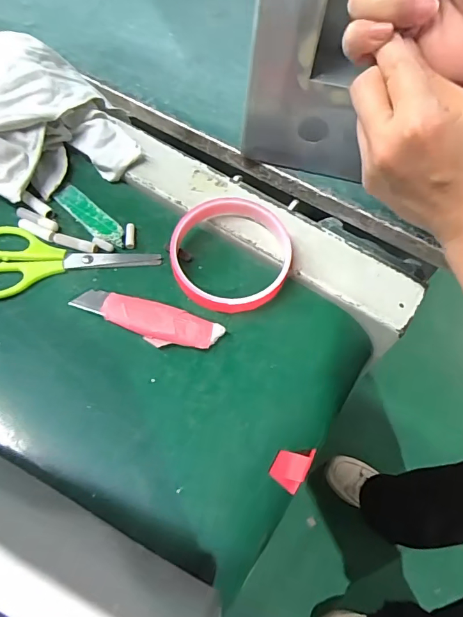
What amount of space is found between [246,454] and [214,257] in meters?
0.144

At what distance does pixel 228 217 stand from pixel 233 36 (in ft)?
0.908

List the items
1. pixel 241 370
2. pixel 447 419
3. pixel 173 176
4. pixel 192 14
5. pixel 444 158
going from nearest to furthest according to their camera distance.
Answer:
pixel 444 158 < pixel 241 370 < pixel 173 176 < pixel 192 14 < pixel 447 419

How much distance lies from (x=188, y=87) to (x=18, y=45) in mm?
154

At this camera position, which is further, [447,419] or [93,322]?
[447,419]

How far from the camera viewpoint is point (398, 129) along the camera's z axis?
0.669ft

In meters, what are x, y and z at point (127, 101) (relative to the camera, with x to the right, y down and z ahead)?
(-0.102, -0.205, 0.418)

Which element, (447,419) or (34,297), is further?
(447,419)

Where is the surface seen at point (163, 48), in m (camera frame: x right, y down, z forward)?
(-0.073, -0.279, 0.455)

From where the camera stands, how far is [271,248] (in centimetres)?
31.6

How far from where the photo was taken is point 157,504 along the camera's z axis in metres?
0.233

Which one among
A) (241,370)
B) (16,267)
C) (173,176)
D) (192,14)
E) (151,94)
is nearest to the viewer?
(241,370)

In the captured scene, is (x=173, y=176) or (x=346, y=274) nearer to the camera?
(x=346, y=274)

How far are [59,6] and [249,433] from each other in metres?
0.524

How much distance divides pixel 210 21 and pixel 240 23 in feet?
0.114

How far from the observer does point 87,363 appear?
0.901 ft

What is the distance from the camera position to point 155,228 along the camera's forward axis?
328 millimetres

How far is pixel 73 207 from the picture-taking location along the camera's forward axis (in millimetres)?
333

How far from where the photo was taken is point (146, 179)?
1.125 ft

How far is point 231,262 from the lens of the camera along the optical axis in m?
0.317

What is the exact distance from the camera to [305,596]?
2.809 ft

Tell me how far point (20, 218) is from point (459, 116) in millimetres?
294

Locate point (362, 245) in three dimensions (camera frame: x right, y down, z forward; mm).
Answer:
(100, -48, 322)
